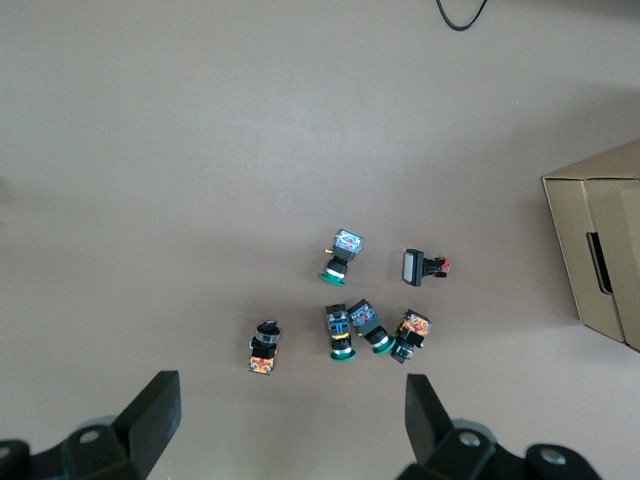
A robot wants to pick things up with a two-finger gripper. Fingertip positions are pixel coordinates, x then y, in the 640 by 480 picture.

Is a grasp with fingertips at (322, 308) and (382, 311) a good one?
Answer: Yes

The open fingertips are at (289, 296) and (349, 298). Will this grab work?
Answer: No

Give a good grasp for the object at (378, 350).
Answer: [[371, 353], [374, 297]]

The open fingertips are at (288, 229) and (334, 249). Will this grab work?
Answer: No

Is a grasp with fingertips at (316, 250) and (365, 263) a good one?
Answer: Yes

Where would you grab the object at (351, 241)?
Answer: [[323, 250], [358, 261]]

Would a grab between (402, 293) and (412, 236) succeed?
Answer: Yes

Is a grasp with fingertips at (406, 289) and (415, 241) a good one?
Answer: Yes

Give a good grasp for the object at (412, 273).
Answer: [[414, 292], [421, 239]]

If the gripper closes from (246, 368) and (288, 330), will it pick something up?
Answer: Yes

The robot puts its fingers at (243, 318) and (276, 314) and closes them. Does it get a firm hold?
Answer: No

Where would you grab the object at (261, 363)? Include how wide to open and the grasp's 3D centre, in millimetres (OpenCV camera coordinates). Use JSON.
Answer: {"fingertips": [[244, 341], [283, 347]], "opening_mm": 59, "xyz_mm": [-88, 155, 583]}

